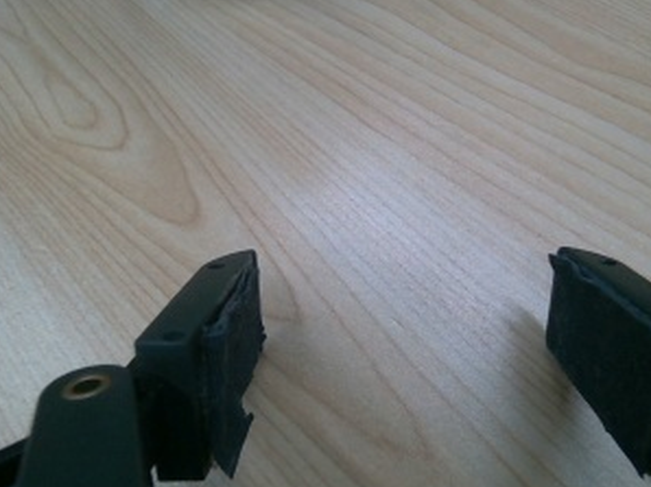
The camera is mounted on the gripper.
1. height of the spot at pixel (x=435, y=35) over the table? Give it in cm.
0.0 cm
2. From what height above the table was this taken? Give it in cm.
10.1 cm
